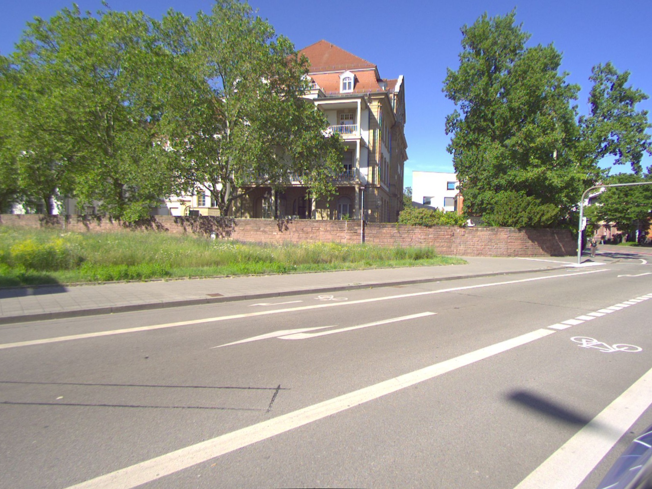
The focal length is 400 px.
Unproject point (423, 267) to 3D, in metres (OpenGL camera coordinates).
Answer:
(4.31, -0.99, -17.98)

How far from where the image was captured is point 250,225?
31808 millimetres

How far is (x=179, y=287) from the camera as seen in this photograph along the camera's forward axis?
10.4m

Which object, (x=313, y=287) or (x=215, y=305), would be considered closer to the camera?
(x=215, y=305)

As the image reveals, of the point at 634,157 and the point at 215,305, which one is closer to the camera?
the point at 215,305

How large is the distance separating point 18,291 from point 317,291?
708 centimetres

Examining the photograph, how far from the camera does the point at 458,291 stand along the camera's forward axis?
1204cm

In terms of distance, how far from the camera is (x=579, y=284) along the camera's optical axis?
1431cm

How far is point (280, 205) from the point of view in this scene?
1685 inches

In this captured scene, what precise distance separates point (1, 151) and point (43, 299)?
33.4 metres

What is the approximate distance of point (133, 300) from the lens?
8589mm

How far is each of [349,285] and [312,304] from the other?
326cm

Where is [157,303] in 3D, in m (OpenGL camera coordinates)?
(-3.57, -1.21, -8.57)

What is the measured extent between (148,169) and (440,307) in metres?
26.0

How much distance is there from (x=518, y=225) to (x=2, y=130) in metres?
40.3

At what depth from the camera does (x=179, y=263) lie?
13.6m

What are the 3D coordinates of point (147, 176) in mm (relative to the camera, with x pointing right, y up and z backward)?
(-13596, 4986, -30624)

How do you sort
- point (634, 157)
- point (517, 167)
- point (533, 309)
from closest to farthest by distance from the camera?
point (533, 309), point (634, 157), point (517, 167)

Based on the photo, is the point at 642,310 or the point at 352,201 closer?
the point at 642,310

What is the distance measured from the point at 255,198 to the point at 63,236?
104 feet

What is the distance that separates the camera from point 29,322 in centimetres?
696

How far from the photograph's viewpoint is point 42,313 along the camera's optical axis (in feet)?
23.8

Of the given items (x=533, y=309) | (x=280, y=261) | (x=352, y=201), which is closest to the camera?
(x=533, y=309)
